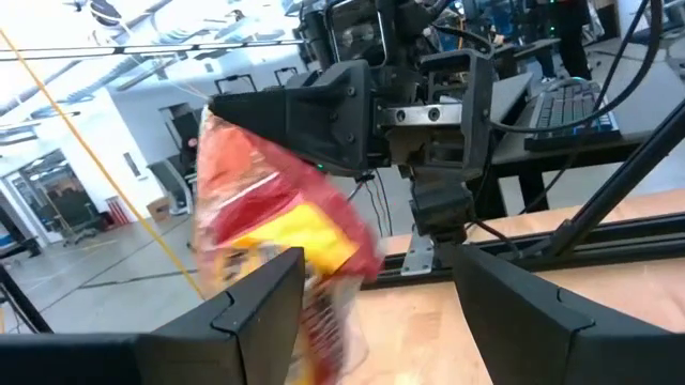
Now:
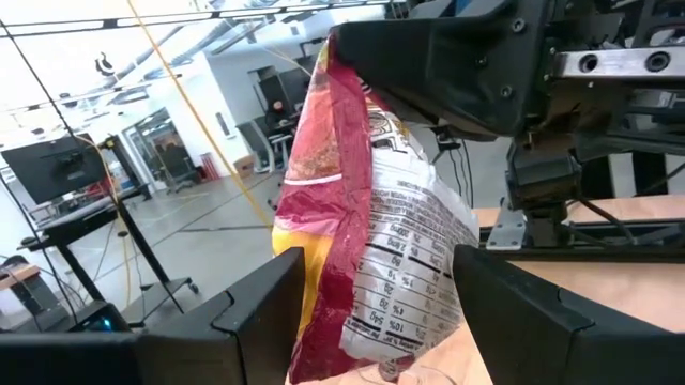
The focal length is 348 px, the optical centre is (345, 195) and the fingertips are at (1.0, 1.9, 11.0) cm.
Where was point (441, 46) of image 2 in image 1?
[297, 108]
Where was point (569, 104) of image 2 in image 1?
[415, 144]
